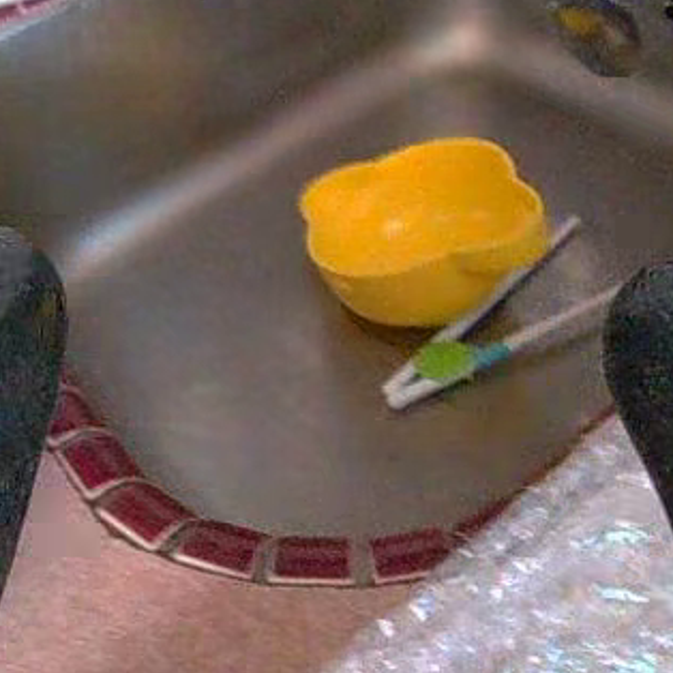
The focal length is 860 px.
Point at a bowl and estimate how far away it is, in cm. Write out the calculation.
Pixel: (416, 228)
Edge pixels: (317, 269), (540, 199)
Apparent span = √((540 − 317)² + (269 − 199)²) = 234 px
Actual span ≈ 10.8 cm
Distance from the camera = focal length × actual span / apparent span = 860 × 10.8 / 234 = 39.7 cm
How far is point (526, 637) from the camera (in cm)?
15.2
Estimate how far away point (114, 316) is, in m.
0.444
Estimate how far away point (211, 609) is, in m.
0.182
